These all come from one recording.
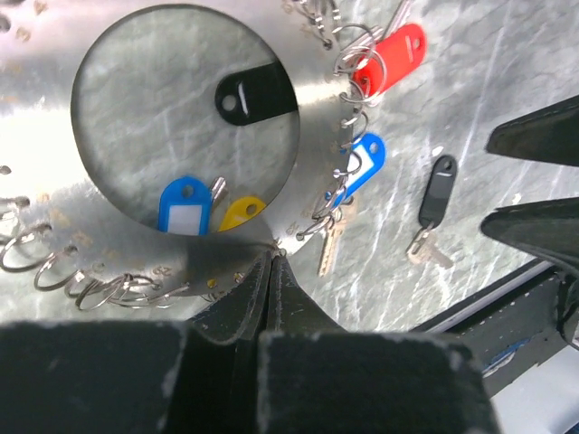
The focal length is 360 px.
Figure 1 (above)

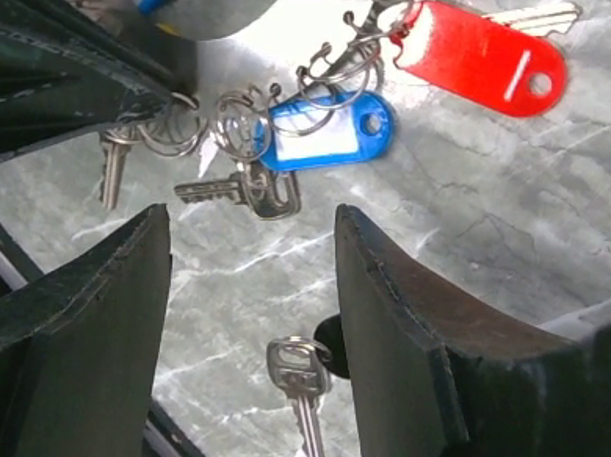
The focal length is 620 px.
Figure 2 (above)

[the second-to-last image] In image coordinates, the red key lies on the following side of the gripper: right.
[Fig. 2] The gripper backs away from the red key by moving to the left.
